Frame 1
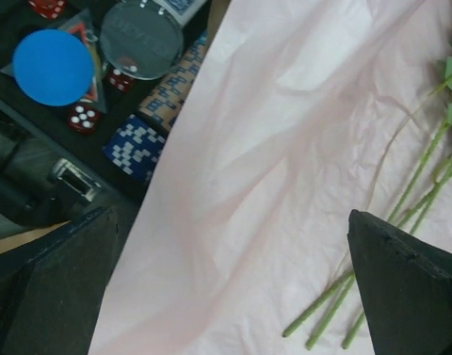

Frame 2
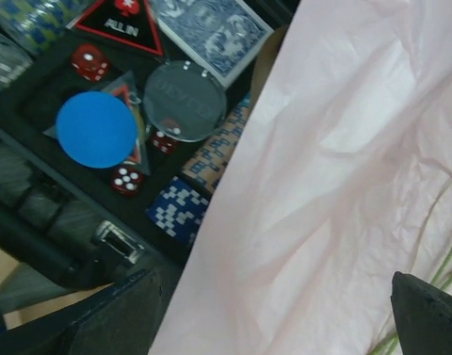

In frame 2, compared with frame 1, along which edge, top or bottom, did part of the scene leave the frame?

bottom

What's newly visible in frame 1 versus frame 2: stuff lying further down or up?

down

